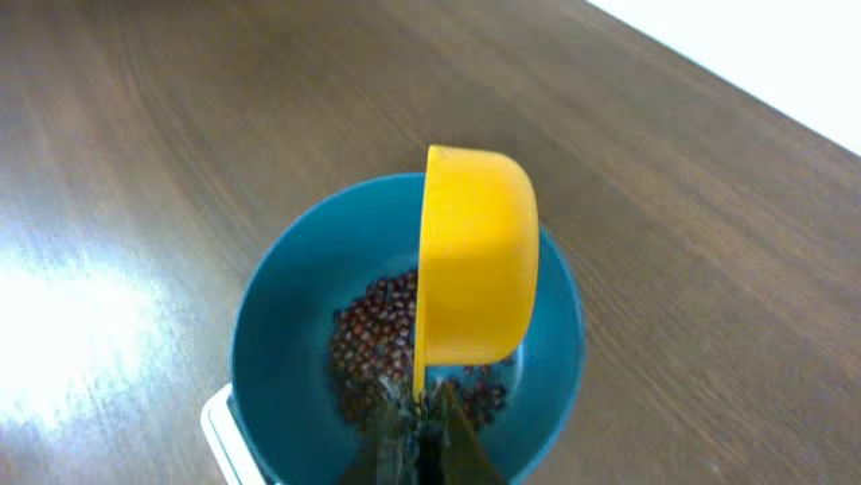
> What width must the gripper clear to close on the yellow scoop? No need to be exact.
3 cm
> Ranking the yellow scoop and the scale seen at (x=234, y=458) by distance from the camera, which comes out farther?
the scale
> Give the true size of the yellow scoop along its longest axis. No need to be exact.
6 cm
